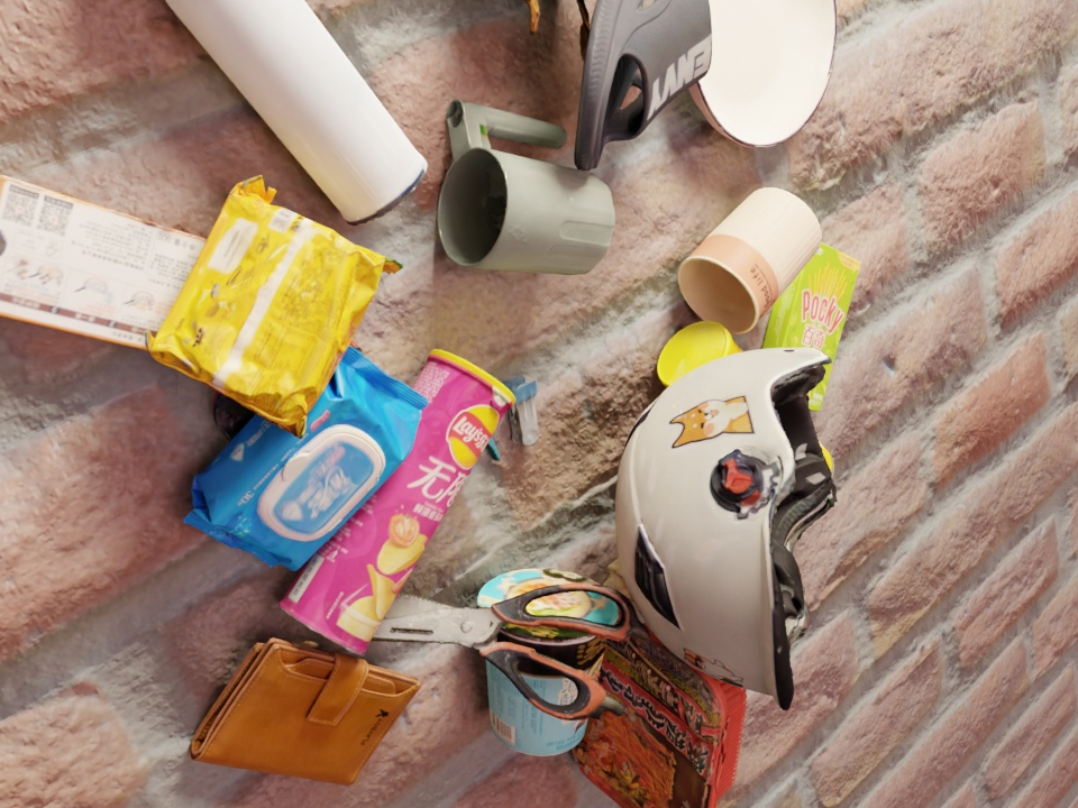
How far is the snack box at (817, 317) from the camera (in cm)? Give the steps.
Edges: (853, 257), (809, 409)
Real size parallel to the image plane ≈ 15.3 cm
Size in pixels = √((853 - 809)² + (409 - 257)²) = 158 px
Focal length ≈ 1030 px
Depth = focal length × real size / size in pixels = 1030 × 15.3 / 158 = 99.7 cm
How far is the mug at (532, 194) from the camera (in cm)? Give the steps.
Edges: (437, 203), (614, 202)
Real size parallel to the image plane ≈ 12.8 cm
Size in pixels = √((614 - 437)² + (203 - 202)²) = 177 px
Depth = focal length × real size / size in pixels = 1030 × 12.8 / 177 = 74.5 cm
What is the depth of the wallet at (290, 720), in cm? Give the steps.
Edges: (190, 755), (418, 682)
Real size parallel to the image plane ≈ 16.9 cm
Size in pixels = √((418 - 190)² + (755 - 682)²) = 239 px
Depth = focal length × real size / size in pixels = 1030 × 16.9 / 239 = 72.8 cm
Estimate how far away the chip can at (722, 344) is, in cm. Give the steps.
Edges: (655, 366), (831, 454)
Real size parallel to the image plane ≈ 18.0 cm
Size in pixels = √((831 - 655)² + (454 - 366)²) = 197 px
Depth = focal length × real size / size in pixels = 1030 × 18.0 / 197 = 94.1 cm
